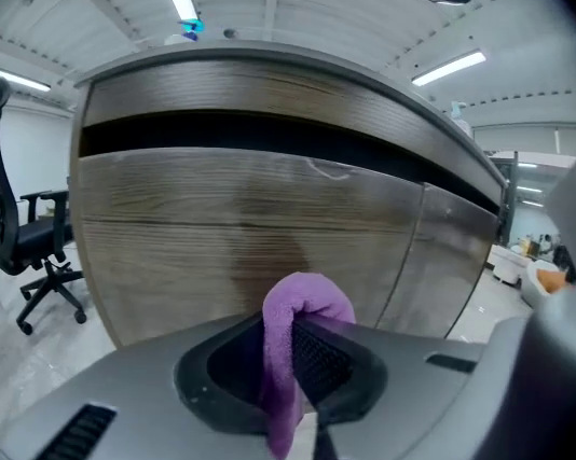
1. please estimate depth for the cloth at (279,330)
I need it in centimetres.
About 7.0 centimetres.
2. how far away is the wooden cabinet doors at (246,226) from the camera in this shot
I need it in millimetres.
About 128 millimetres.
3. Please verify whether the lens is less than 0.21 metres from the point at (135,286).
yes
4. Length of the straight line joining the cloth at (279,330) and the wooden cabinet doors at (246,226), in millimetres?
It comes to 83 millimetres.
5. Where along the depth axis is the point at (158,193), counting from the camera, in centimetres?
Roughly 10.4 centimetres from the viewpoint.
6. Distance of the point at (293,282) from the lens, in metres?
About 0.079 metres.
